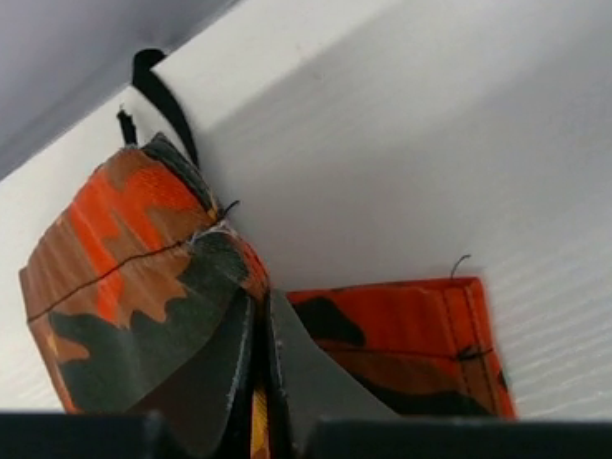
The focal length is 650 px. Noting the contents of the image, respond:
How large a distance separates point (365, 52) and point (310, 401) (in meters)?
0.156

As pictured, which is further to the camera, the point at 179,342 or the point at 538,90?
the point at 538,90

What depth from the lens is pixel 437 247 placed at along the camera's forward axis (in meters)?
0.214

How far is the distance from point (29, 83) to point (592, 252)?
233mm

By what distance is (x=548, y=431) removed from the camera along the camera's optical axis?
35mm

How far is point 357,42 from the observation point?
0.219 metres

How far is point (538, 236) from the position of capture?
200 mm

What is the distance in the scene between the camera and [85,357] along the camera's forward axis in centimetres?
18.2

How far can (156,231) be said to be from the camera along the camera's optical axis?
16.4 cm

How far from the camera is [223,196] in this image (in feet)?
0.810

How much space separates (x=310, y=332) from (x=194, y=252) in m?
0.077

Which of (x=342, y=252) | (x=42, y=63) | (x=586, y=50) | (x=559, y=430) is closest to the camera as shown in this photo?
(x=559, y=430)

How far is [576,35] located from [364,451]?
0.610ft

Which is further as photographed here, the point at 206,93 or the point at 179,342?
the point at 206,93

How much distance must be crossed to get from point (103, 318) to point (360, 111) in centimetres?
10.7

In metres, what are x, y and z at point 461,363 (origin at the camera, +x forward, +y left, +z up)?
(0.203, -0.048, -0.041)

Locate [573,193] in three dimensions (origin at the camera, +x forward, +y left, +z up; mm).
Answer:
(195, -78, 11)

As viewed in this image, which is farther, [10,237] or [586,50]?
[10,237]

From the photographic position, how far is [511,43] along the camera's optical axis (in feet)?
0.651

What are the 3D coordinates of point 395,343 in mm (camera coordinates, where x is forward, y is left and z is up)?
(211, -28, -37)

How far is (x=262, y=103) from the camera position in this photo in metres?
0.236

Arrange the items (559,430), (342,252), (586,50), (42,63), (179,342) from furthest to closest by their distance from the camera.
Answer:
(42,63), (342,252), (586,50), (179,342), (559,430)
